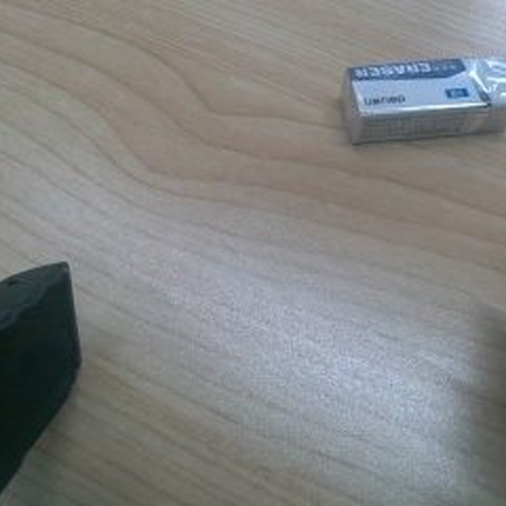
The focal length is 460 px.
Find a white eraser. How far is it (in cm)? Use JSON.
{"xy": [435, 98], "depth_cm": 11.4}
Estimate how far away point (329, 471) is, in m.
0.087
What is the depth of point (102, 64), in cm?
13.6
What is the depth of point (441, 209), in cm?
11.2
